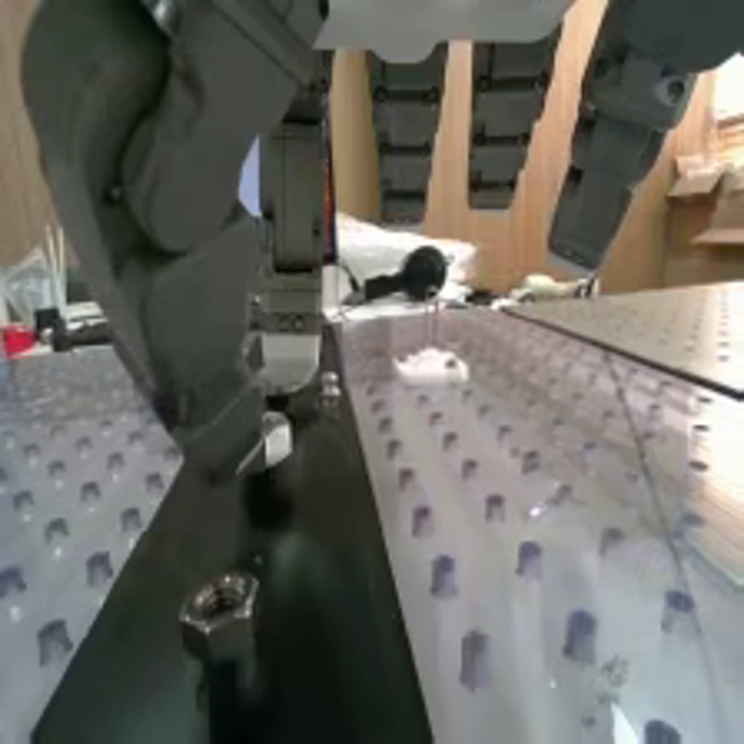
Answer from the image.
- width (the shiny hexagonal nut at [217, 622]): 0.012 metres.
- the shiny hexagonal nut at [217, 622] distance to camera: 0.076 metres.
